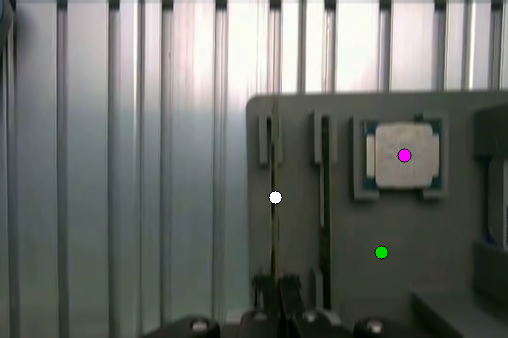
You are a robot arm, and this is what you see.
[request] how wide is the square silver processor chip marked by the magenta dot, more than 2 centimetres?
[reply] yep
